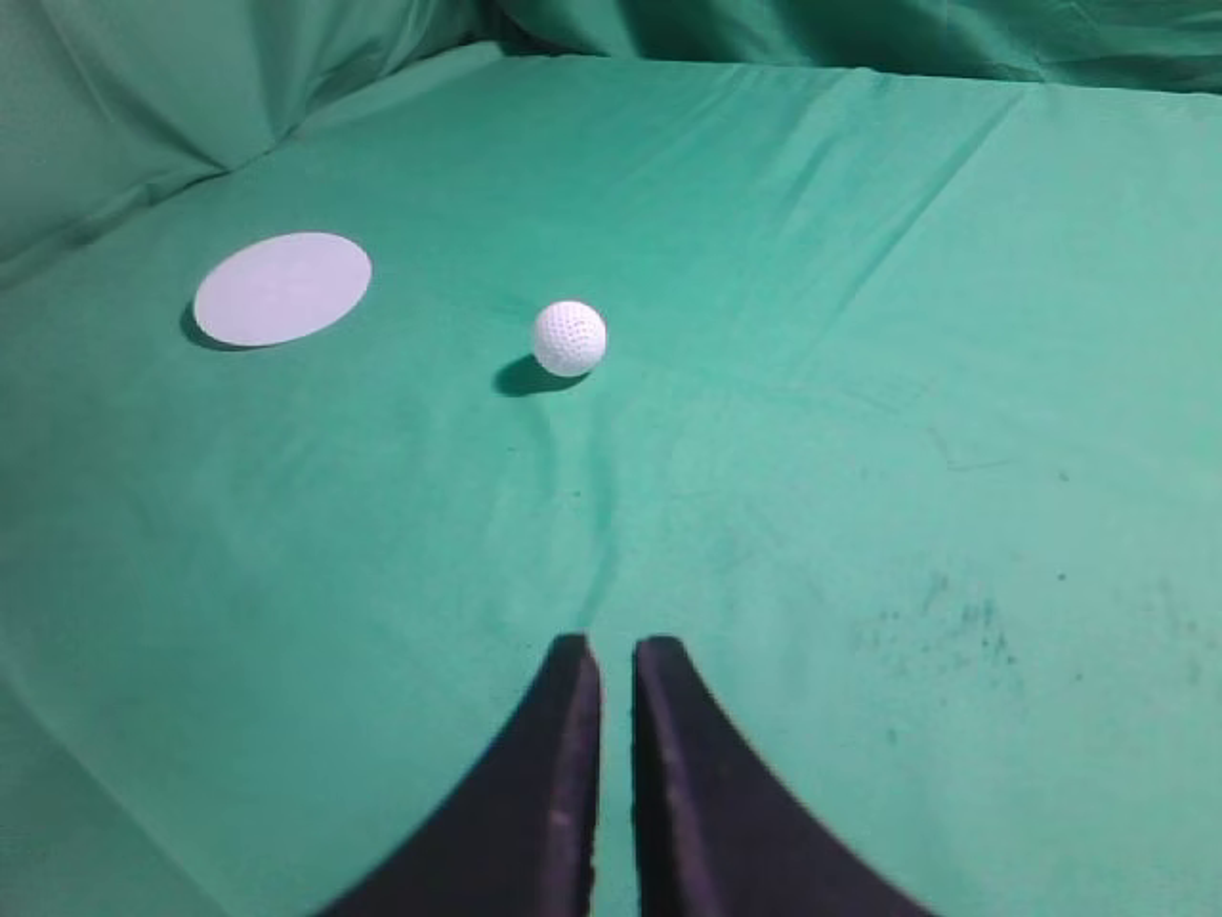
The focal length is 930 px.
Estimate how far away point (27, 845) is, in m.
0.353
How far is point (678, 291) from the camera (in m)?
0.547
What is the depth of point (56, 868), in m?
0.344
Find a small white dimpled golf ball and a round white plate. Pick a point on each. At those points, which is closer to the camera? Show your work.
Small white dimpled golf ball: pixel (569, 333), depth ≈ 48.3 cm
Round white plate: pixel (287, 287), depth ≈ 64.2 cm
Compare the depths: 48.3 < 64.2
Closer to the camera: small white dimpled golf ball
